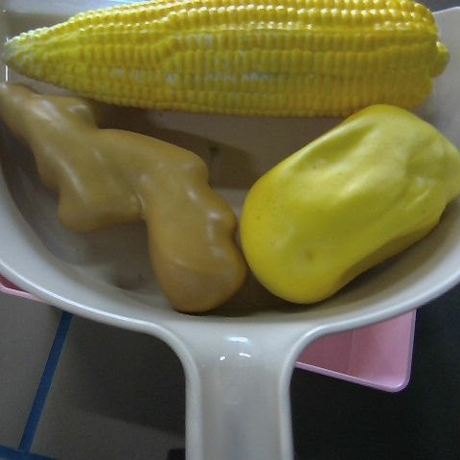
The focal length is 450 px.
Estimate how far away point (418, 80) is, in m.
0.18
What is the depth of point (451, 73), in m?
0.20
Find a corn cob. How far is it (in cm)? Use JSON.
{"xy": [297, 57], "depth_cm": 17.0}
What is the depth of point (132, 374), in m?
0.42
